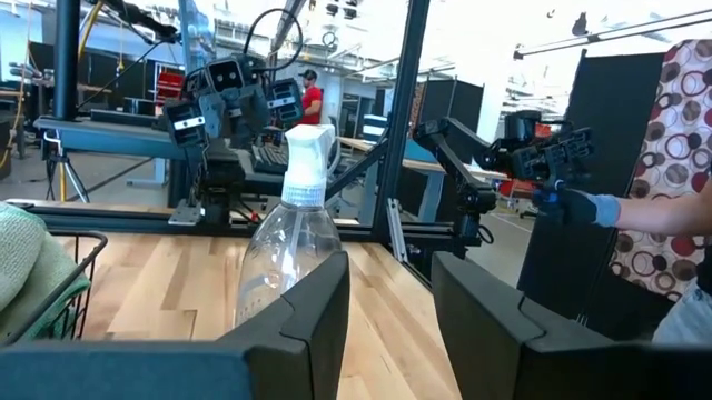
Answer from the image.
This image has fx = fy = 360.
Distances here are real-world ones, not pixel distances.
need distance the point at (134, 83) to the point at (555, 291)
Roughly 16.9 feet.
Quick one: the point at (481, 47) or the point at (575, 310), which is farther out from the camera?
The point at (481, 47).
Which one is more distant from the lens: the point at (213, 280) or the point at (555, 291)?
The point at (555, 291).
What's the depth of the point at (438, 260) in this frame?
Roughly 0.3 feet.
